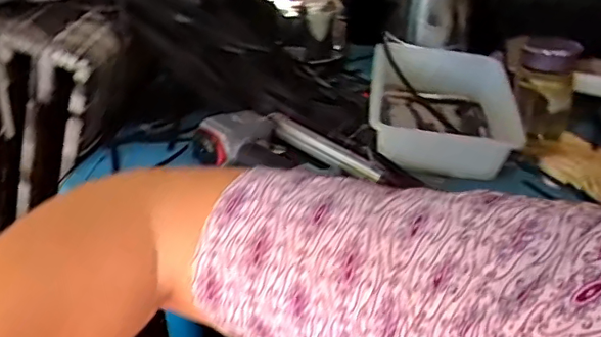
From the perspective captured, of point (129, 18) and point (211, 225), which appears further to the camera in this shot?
point (129, 18)

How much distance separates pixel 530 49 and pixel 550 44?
0.084 m

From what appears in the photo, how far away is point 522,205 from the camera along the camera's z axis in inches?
9.48

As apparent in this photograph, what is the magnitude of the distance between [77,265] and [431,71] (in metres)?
0.856

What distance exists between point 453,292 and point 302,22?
0.894 metres

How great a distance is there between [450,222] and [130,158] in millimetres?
675

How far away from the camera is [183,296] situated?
12.31 inches

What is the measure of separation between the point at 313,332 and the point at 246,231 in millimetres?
58

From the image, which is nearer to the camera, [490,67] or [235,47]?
[235,47]

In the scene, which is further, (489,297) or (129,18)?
(129,18)

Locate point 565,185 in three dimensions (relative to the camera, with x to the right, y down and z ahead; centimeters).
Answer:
(38.4, 2.4, 83.5)

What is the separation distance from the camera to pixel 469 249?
22.9 centimetres

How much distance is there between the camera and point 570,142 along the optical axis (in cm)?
90.3

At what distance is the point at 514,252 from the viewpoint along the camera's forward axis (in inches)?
8.73

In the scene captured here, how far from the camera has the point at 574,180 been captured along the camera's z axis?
84.8 cm

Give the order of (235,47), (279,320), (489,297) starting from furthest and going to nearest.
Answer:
(235,47), (279,320), (489,297)

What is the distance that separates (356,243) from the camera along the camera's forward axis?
25.5 centimetres

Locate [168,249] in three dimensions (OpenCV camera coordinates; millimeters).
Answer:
(-71, 43, 309)

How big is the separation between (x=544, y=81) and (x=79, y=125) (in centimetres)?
65.4

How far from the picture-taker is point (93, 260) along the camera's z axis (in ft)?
0.914

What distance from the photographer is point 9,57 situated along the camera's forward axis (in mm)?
739

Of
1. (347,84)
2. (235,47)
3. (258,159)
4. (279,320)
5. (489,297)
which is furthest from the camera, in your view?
(347,84)

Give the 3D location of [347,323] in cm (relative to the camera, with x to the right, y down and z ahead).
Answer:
(2.1, 7.0, 26.0)
